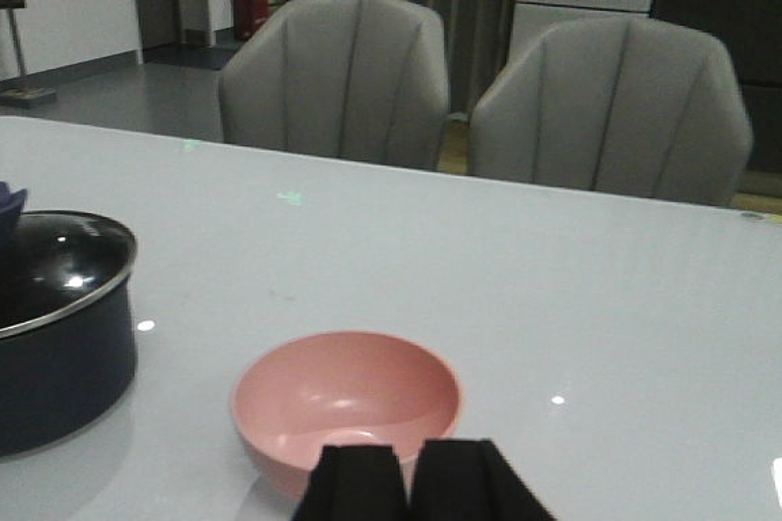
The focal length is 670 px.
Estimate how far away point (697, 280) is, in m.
0.659
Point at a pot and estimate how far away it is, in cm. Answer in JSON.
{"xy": [48, 335], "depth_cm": 38.4}
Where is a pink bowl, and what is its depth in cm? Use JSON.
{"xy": [329, 387], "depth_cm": 44.2}
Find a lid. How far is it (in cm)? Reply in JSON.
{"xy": [30, 274], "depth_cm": 41.8}
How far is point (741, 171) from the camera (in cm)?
105.4
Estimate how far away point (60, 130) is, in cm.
102.4
